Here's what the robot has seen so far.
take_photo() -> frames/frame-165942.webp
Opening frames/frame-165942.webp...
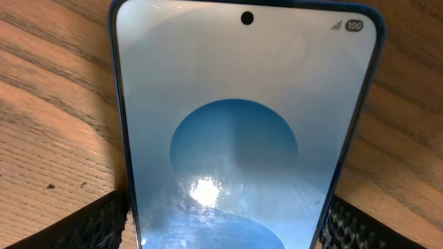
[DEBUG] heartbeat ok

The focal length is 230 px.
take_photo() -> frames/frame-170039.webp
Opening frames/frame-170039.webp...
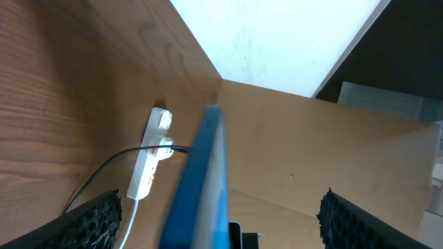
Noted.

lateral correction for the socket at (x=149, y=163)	Left
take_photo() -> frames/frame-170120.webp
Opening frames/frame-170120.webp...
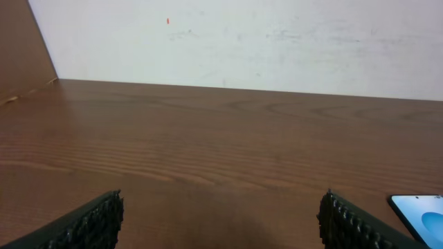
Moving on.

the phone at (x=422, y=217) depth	27.4cm
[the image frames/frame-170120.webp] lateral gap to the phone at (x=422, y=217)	24.5cm right
